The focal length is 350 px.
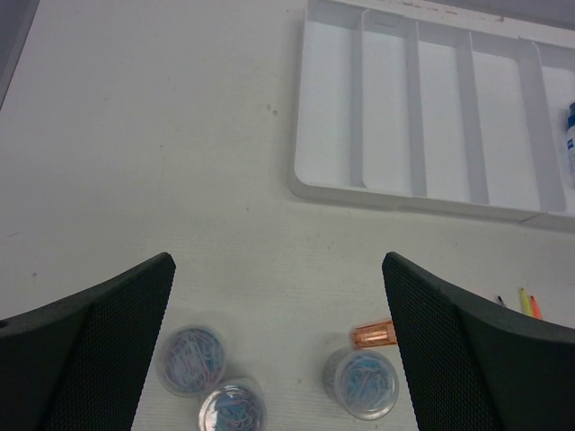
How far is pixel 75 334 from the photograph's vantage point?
8.1 centimetres

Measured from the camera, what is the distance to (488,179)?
1.491ft

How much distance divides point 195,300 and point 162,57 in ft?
0.992

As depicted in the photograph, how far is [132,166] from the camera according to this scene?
1.278ft

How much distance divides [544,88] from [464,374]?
54.3cm

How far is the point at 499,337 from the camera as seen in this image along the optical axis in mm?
70

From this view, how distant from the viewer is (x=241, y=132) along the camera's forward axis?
0.422m

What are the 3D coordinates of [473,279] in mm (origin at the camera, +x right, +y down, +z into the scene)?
(215, 74, 416)

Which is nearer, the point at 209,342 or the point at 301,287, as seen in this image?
the point at 209,342

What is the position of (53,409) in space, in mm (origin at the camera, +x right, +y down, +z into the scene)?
(-52, 42, 75)

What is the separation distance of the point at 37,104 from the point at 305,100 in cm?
31.1

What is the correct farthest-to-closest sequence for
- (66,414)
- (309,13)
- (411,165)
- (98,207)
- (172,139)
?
1. (309,13)
2. (411,165)
3. (172,139)
4. (98,207)
5. (66,414)

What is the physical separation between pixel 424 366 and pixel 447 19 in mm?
590

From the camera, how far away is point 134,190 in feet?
1.254

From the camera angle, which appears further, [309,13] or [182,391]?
[309,13]

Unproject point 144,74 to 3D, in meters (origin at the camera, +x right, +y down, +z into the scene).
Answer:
(-0.182, -0.175, 0.424)

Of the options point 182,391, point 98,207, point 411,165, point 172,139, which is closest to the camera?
point 182,391

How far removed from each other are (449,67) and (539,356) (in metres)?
0.530

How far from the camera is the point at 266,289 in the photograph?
375mm

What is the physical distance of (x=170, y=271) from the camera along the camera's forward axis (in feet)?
0.463

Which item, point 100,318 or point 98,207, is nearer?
point 100,318

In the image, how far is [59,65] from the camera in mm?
410

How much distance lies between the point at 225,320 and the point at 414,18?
0.458 metres
